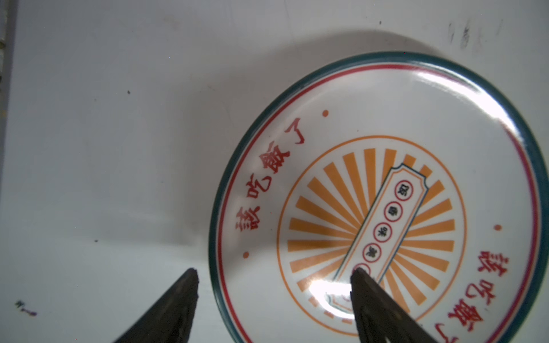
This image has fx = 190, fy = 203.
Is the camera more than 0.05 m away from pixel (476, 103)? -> Yes
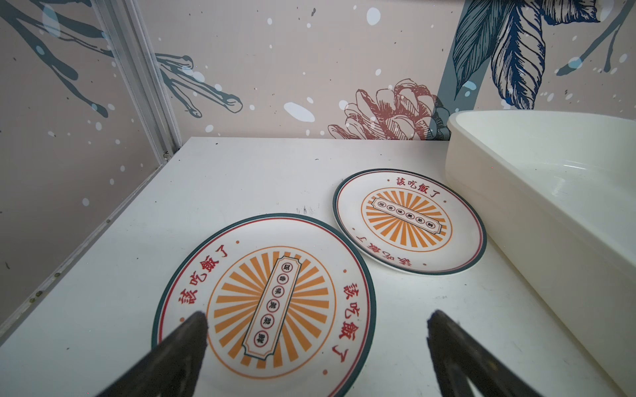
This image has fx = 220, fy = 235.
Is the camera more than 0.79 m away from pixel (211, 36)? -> No
